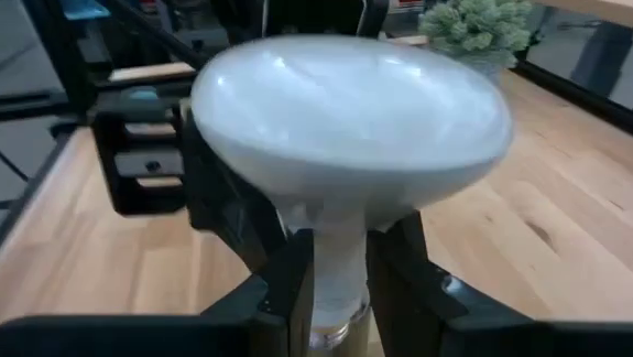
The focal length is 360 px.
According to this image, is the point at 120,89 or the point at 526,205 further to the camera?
the point at 120,89

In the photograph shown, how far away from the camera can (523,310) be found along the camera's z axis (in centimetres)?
26.5

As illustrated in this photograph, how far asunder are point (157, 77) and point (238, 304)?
2.096ft

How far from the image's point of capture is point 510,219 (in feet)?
1.117

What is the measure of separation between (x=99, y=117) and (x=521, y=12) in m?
0.552

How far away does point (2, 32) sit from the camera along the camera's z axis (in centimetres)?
310.8

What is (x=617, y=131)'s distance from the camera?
18.15 inches

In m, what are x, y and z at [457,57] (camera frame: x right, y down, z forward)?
(0.200, -0.171, 0.515)

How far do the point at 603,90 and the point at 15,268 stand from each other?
48.47 inches

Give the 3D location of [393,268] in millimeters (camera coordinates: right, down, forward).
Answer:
(17, 20, 82)

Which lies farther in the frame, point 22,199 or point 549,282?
point 22,199

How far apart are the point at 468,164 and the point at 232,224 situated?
94mm

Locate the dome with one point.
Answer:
(350, 101)

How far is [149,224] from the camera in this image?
349 millimetres

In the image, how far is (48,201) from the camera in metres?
0.382

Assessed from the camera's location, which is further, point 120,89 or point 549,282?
point 120,89

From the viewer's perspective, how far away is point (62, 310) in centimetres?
27.4

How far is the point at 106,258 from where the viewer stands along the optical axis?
31.5 centimetres
